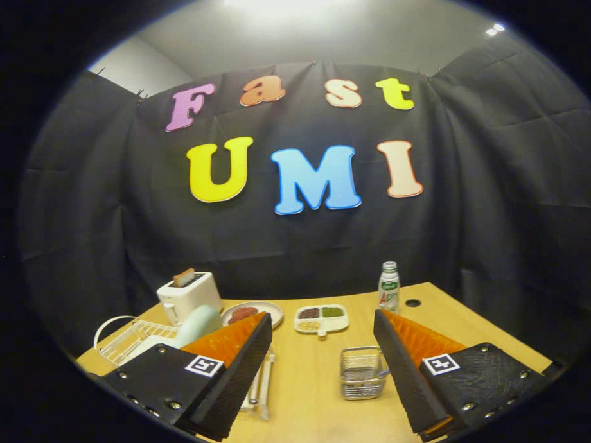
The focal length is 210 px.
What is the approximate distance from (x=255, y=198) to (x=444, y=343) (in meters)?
0.828

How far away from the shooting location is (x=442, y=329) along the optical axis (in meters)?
0.361

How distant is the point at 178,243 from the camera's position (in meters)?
0.834

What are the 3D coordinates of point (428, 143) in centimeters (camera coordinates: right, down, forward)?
(59.9, -43.3, 77.3)

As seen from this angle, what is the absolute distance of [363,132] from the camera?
2.691ft

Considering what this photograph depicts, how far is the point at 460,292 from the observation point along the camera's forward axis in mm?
687

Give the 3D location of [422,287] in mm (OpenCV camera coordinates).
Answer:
(480, 290, 664)

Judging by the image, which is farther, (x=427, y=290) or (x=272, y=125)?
(x=272, y=125)

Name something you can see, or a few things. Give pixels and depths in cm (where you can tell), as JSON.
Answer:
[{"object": "small wire basket", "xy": [361, 372]}, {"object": "wooden table", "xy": [308, 403]}, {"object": "white toaster", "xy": [188, 295], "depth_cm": 48.9}, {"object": "pale green plate", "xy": [197, 325]}, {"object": "small bottle", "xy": [388, 287], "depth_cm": 47.4}, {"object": "white divided dish", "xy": [322, 318], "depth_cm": 54.0}]

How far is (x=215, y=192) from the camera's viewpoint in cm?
84.3

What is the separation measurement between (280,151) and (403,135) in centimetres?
56.0

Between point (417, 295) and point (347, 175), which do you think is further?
point (347, 175)

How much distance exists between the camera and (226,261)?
2.757ft

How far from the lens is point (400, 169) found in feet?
2.633

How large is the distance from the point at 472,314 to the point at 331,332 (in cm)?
41.0

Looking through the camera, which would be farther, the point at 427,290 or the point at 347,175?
the point at 347,175

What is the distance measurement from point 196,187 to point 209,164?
0.401ft

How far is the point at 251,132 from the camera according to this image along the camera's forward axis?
2.774ft
